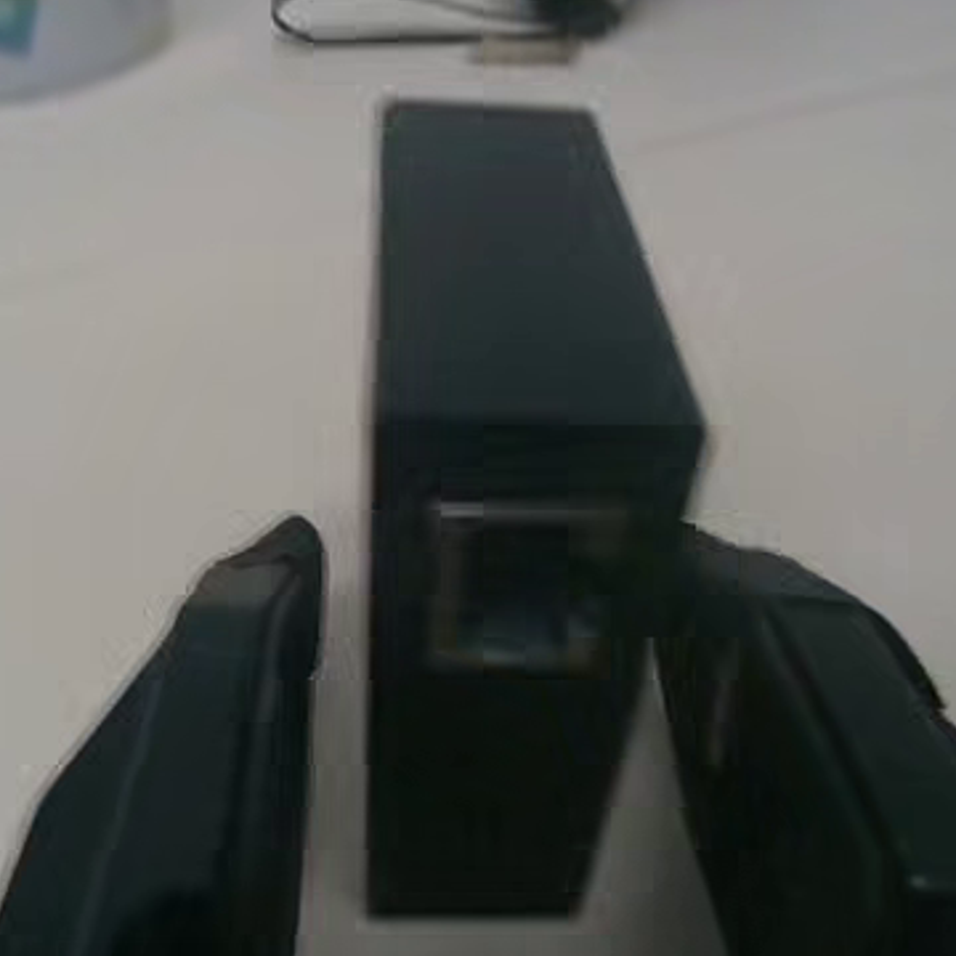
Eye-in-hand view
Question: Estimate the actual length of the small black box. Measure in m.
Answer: The maximum extent of the small black box is roughly 0.079 m.

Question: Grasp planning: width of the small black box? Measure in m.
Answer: The breadth of the small black box is about 0.022 m.

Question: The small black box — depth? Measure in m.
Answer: Judging by eye, the small black box is 0.076 m from the camera.

